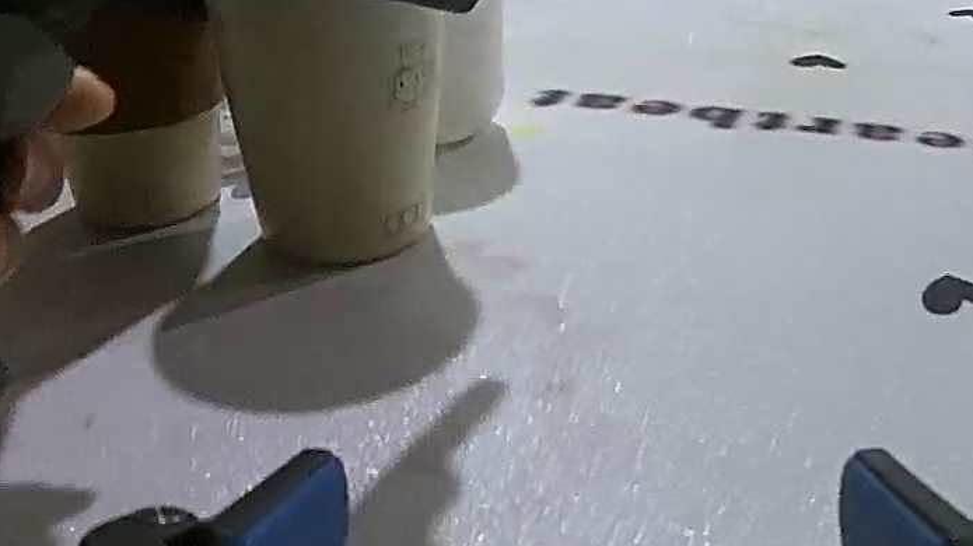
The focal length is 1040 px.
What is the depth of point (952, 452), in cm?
22.3
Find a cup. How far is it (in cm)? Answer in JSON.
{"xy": [335, 80], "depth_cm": 28.7}
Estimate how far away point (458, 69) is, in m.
0.39
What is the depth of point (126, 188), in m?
0.33
